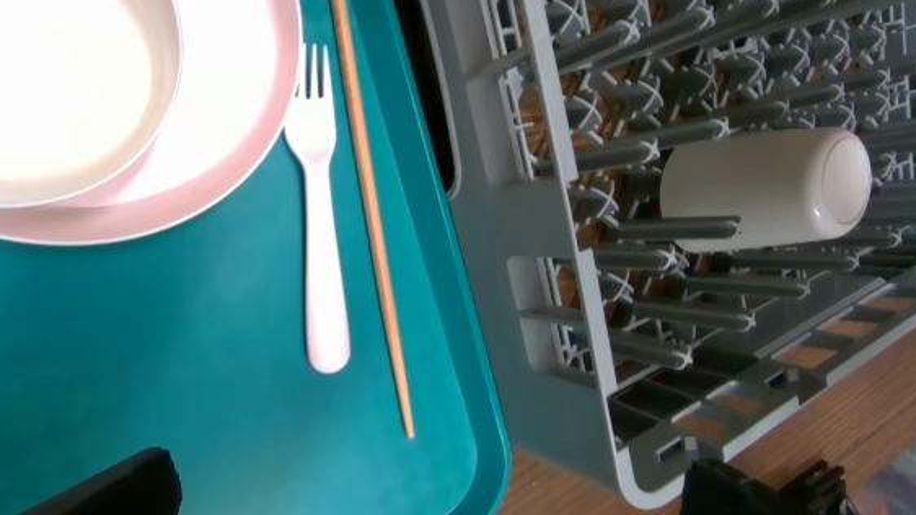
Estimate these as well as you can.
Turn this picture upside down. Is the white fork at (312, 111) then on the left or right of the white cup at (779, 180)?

Right

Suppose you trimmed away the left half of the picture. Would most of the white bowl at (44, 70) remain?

No

